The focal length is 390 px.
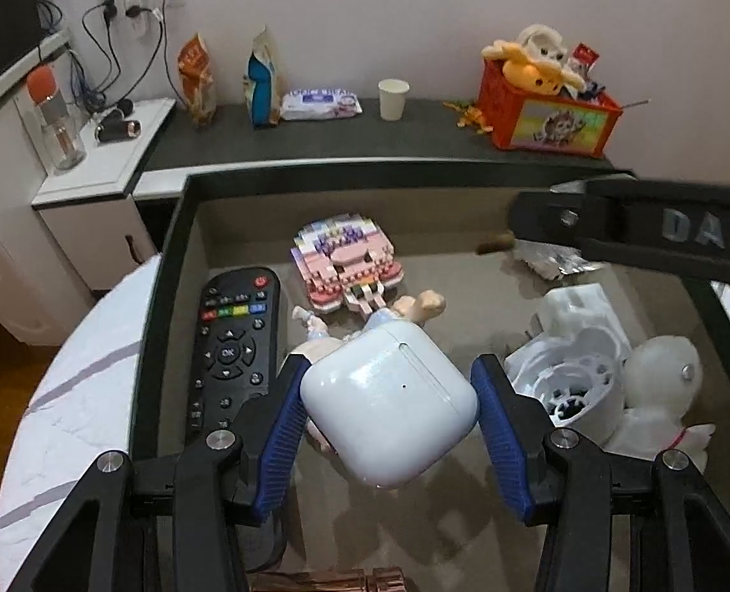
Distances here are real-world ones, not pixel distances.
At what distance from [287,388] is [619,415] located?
0.442ft

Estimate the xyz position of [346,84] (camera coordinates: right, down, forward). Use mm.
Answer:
(-55, -552, 921)

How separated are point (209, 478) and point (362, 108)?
0.99m

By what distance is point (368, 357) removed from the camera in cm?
10.8

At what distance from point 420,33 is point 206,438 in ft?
3.34

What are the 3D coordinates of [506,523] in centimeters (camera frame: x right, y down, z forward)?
(6.0, 10.3, 14.4)

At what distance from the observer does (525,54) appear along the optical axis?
64.8 cm

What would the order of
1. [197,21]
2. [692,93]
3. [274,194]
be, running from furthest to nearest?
1. [692,93]
2. [197,21]
3. [274,194]

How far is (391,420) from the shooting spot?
100 mm

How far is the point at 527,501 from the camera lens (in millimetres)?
64

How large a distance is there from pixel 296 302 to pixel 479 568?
161 mm

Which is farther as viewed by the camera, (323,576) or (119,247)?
(119,247)

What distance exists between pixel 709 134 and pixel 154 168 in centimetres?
192.5

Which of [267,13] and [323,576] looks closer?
[323,576]

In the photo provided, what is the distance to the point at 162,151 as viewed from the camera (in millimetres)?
792

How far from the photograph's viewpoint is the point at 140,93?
2.781 feet

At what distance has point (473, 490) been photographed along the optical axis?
154mm

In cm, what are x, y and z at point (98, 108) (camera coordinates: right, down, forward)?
(-77.0, -50.7, 82.4)

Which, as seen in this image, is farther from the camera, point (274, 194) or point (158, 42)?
point (158, 42)

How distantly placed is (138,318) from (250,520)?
0.17 meters

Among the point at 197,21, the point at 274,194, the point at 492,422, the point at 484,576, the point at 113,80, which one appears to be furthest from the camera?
the point at 113,80

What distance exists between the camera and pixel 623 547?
129mm

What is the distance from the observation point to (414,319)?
0.17 m
